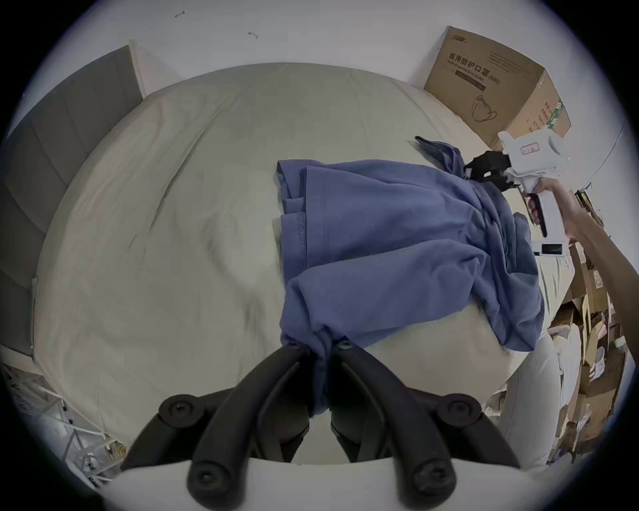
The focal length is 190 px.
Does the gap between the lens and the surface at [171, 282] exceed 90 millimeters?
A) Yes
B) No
A
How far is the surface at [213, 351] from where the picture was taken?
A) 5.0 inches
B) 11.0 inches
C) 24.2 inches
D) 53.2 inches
A
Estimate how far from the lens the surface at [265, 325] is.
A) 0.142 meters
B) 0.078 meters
A
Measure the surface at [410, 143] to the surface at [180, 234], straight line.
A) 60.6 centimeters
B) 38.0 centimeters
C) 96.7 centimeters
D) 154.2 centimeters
B
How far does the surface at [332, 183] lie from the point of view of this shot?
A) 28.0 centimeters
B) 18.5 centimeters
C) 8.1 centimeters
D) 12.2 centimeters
B
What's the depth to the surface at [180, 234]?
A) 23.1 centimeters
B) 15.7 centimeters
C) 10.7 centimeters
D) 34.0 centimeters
B
